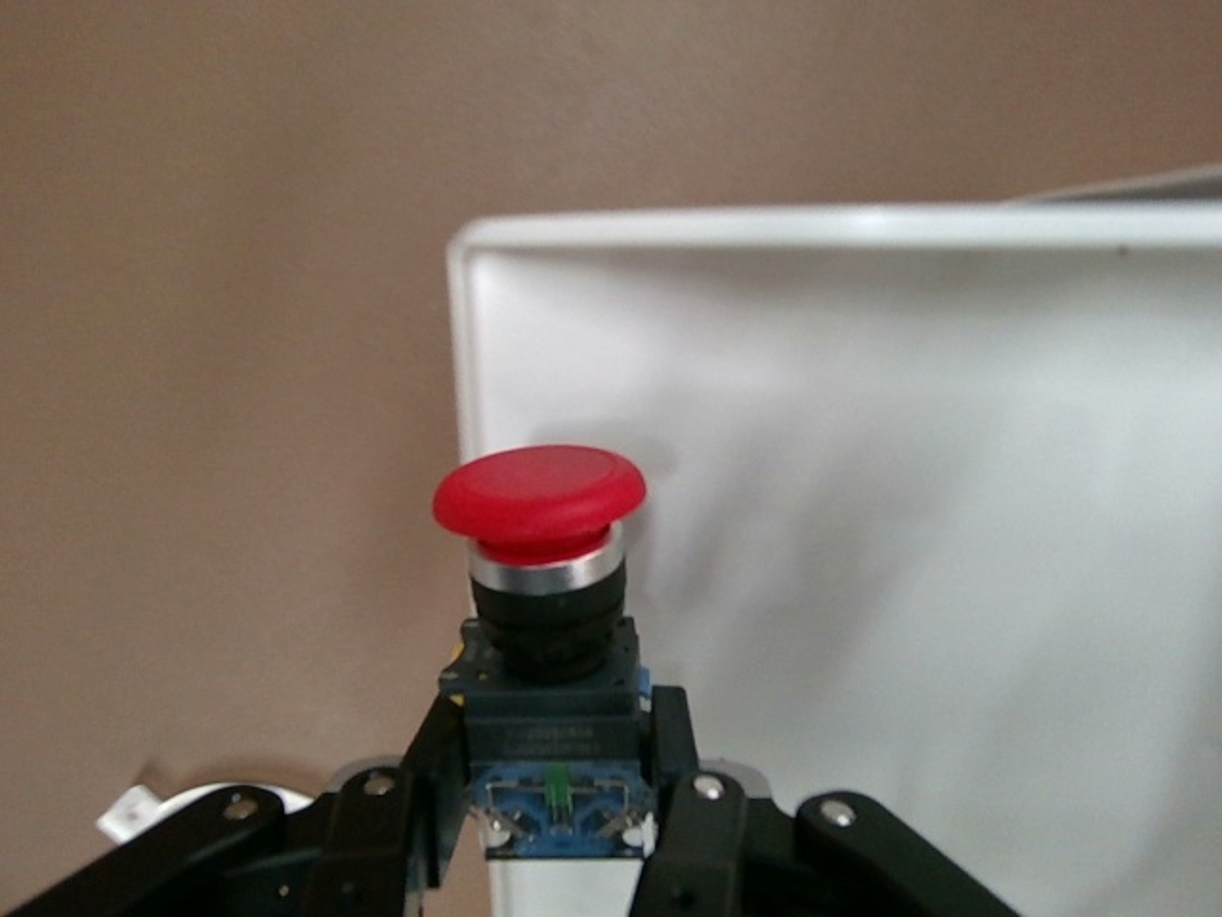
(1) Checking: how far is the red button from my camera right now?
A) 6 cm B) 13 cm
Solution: B)
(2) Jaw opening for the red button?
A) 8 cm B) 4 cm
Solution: B)
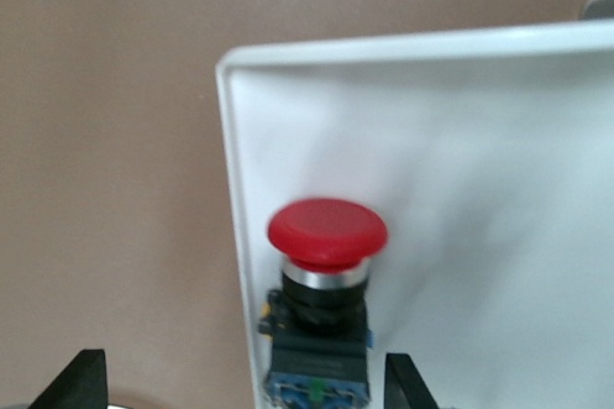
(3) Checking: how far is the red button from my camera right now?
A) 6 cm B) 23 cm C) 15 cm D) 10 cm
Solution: C)
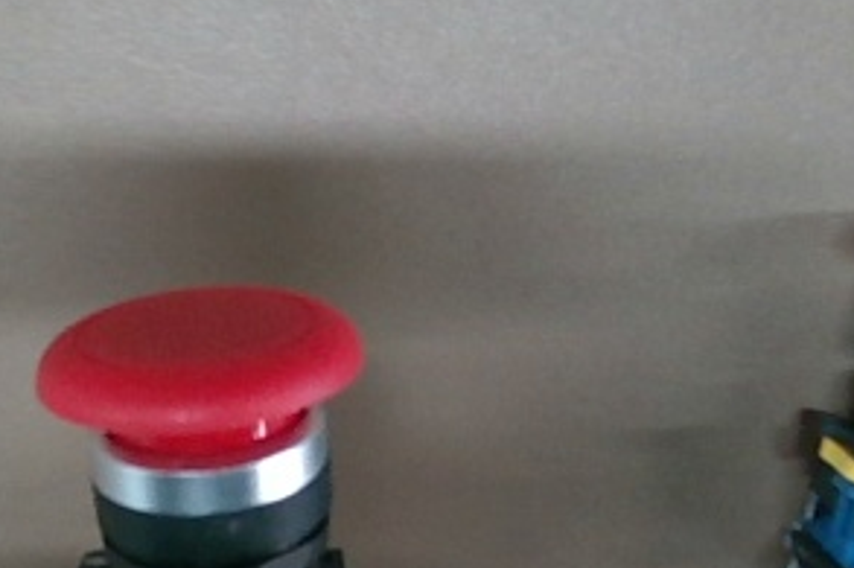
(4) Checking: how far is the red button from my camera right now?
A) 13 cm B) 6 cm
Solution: A)
